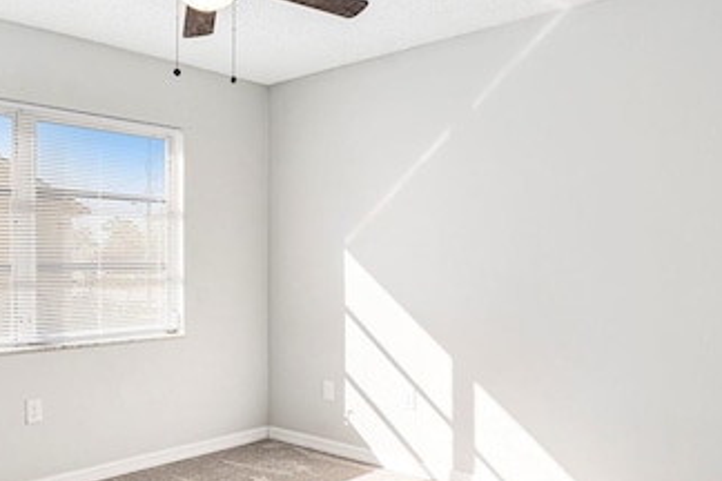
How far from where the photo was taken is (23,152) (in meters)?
3.93

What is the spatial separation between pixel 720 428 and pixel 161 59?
3647mm

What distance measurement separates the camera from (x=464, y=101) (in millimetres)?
4281

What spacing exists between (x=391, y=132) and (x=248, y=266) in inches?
54.9

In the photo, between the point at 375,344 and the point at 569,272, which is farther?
the point at 375,344

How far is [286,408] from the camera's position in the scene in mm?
5184

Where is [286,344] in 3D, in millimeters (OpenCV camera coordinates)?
(-531, 726, 5184)

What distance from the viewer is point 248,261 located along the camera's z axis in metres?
5.17

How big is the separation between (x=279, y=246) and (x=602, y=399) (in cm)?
242

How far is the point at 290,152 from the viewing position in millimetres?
5170

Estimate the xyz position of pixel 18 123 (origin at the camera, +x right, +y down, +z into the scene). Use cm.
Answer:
(-185, -63, 392)

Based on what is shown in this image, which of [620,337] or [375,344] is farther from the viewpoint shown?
[375,344]

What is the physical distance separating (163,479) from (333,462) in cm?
107

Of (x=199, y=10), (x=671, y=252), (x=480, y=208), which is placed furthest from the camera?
(x=480, y=208)

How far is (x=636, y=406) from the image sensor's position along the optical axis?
3633mm

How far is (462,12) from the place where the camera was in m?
3.91

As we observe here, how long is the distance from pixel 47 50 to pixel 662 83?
3163mm

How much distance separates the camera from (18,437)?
3.83m

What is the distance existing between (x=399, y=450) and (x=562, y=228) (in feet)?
5.54

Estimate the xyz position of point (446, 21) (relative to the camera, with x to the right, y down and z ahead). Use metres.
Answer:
(0.44, -1.16, 4.05)

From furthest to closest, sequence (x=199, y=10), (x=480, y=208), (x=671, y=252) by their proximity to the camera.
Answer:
(x=480, y=208) → (x=671, y=252) → (x=199, y=10)

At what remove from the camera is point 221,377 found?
4967 mm

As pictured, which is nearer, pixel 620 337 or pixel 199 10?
pixel 199 10
